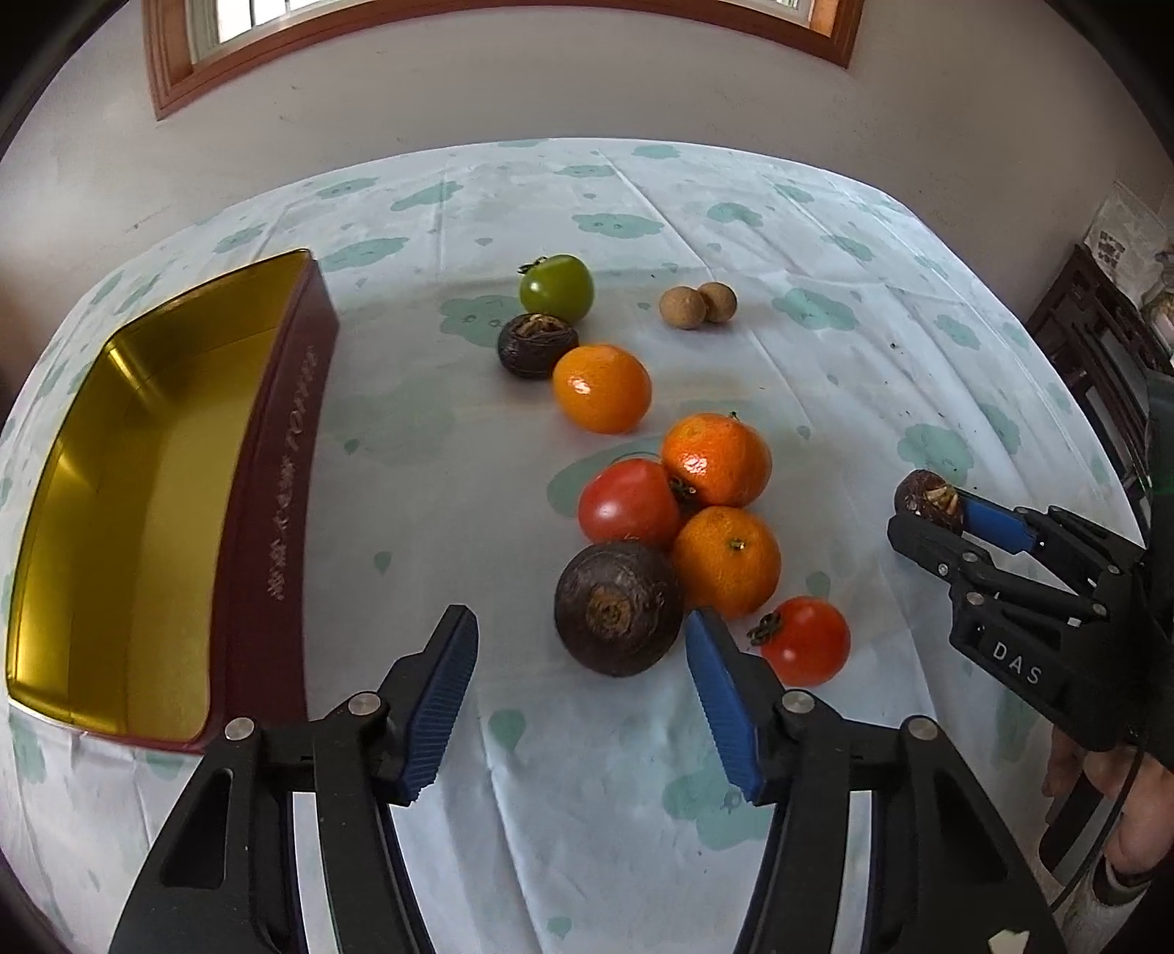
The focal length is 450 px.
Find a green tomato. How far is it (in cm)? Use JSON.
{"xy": [556, 287], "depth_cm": 19.4}
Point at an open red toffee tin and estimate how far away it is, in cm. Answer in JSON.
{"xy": [276, 470], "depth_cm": 13.1}
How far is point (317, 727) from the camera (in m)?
0.064
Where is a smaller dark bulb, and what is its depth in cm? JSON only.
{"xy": [538, 343], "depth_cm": 18.3}
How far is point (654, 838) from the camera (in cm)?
10.8
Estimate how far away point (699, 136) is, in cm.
70.4
